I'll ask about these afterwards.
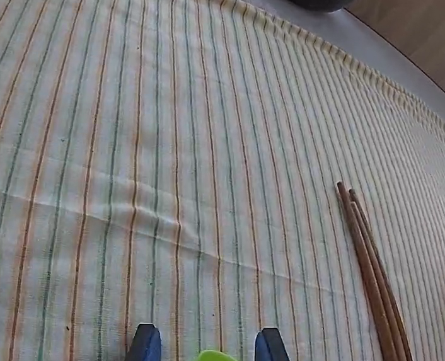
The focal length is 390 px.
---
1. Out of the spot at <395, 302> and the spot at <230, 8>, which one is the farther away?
the spot at <230, 8>
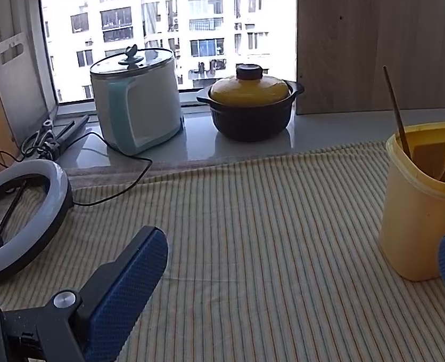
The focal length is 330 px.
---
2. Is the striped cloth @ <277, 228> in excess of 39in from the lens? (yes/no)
no
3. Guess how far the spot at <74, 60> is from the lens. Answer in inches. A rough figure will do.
28in
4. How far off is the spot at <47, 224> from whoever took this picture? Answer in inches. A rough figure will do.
15in
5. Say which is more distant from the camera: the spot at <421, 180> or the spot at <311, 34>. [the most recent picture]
the spot at <311, 34>
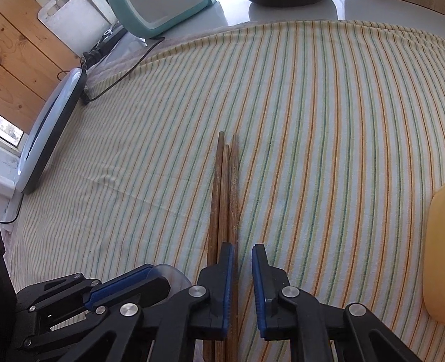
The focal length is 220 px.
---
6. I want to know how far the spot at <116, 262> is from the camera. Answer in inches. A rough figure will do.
6in
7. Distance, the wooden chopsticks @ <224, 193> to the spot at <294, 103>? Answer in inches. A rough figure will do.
3in
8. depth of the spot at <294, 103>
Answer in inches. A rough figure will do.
6in
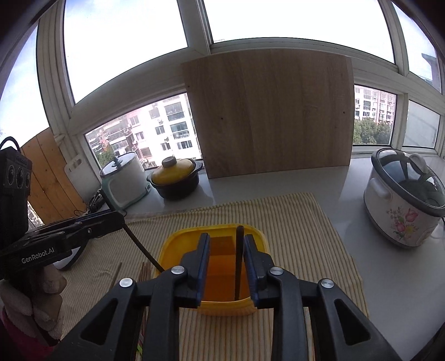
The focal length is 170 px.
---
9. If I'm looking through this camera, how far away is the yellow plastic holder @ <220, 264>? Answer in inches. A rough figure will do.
11in
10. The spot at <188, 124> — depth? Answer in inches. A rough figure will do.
24in
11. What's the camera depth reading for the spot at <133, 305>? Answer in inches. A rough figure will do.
2in
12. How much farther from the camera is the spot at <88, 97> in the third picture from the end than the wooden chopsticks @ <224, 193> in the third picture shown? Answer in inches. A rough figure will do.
25in
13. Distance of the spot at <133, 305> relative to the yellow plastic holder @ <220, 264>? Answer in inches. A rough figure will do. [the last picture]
10in
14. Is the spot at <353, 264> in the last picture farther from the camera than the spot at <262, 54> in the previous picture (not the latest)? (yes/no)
yes
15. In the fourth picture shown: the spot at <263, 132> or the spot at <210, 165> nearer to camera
the spot at <263, 132>
